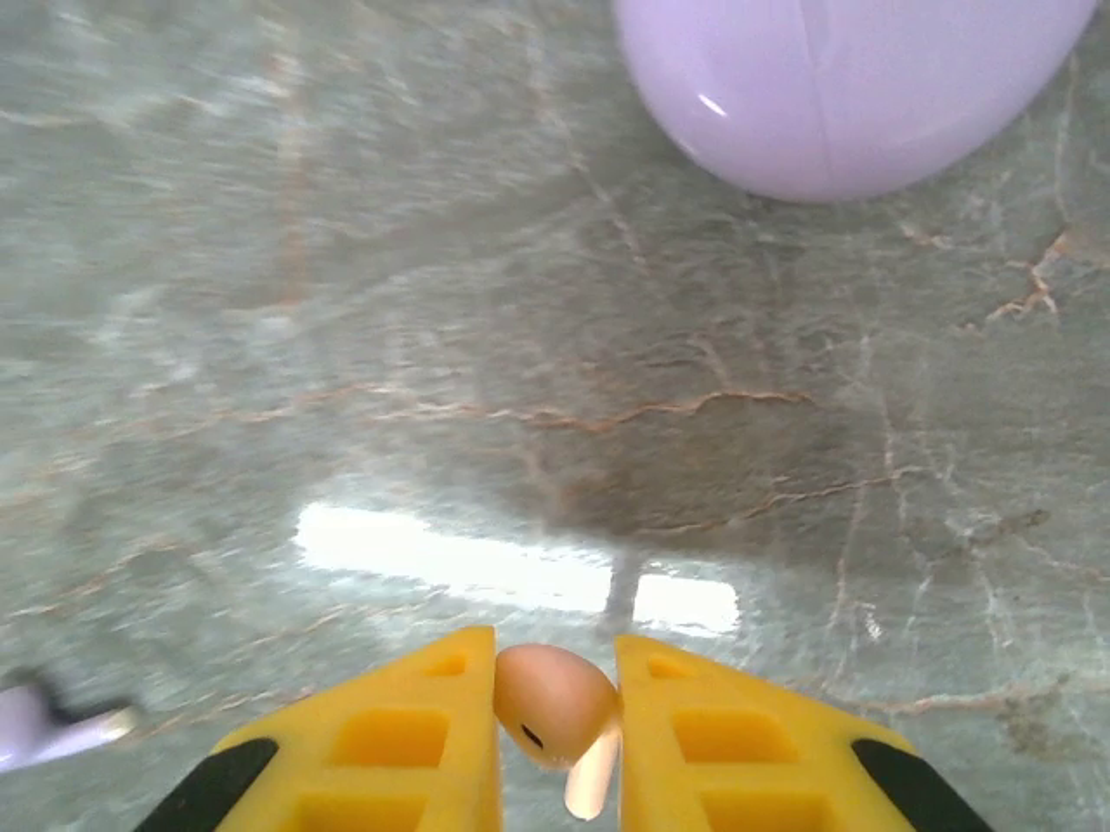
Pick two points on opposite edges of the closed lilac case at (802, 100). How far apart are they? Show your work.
Physical size ≈ 4.0 cm
Opposite edges: (644, 100), (1031, 100)
Size in pixels = 1031 - 644 = 387 px
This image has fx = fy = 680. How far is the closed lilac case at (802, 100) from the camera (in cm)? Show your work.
Depth = focal length · physical size / size in pixels = 680 · 4.0 / 387 = 7.0 cm
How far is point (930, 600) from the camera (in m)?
0.104
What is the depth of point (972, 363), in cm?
9.3
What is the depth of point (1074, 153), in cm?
8.4
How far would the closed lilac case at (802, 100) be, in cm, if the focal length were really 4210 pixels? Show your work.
Depth = focal length · physical size / size in pixels = 4210 · 4.0 / 387 = 43.5 cm
